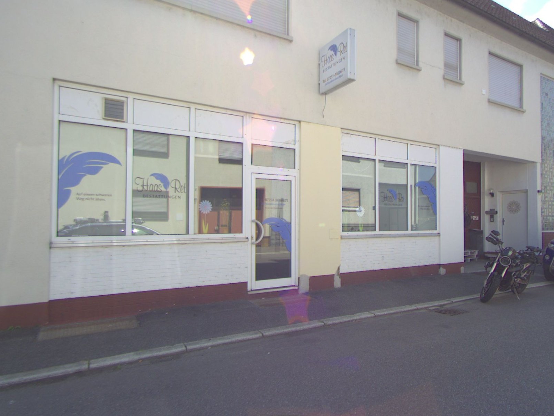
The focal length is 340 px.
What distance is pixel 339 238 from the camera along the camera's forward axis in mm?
7294

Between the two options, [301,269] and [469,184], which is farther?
[469,184]

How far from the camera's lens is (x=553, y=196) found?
39.1 feet

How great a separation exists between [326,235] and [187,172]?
3065 mm

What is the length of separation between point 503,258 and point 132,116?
23.0 ft

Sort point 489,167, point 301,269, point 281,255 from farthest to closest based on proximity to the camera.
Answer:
point 489,167, point 281,255, point 301,269

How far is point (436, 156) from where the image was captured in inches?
350

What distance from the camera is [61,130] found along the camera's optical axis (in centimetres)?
502

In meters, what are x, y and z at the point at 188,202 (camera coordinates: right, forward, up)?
(-1.49, 5.83, 0.09)

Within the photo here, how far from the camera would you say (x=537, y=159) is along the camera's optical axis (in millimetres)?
11441

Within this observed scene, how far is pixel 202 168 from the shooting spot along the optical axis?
12466mm

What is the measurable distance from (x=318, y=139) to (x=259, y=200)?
18.9 feet

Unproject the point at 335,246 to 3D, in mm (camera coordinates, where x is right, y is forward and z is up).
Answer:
(1253, 7219, -787)

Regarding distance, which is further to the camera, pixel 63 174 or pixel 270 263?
pixel 270 263

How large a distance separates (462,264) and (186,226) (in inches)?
349

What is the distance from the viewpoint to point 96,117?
17.2ft

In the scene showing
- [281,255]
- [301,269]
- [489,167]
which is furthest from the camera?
[489,167]

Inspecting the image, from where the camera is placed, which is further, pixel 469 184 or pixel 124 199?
pixel 469 184

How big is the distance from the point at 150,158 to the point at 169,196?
0.66 m

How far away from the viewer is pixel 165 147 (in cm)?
572

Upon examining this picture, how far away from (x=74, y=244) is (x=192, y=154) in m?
2.23

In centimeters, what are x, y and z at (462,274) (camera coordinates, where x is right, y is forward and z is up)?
(486, 874, -167)

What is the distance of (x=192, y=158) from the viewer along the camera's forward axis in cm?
592
